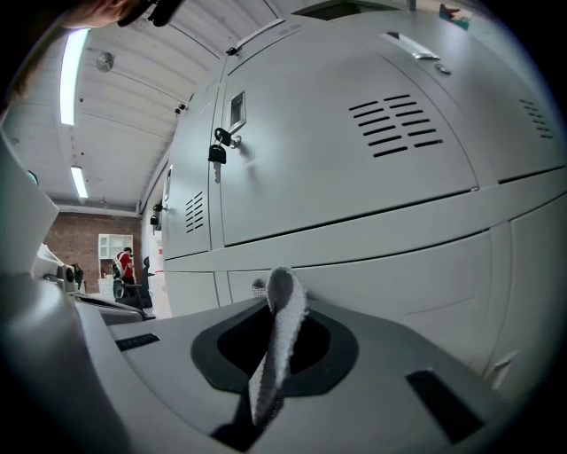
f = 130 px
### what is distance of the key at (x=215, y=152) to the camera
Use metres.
0.130 metres

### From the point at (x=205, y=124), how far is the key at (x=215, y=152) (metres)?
0.193 metres

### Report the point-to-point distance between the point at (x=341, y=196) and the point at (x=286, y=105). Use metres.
0.131 metres

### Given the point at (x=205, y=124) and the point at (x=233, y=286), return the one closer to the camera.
The point at (x=233, y=286)

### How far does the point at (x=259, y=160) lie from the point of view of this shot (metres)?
0.139 metres

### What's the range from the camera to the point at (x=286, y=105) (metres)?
0.125 metres

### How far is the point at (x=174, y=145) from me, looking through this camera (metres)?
0.341 metres

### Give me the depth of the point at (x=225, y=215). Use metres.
0.162 metres

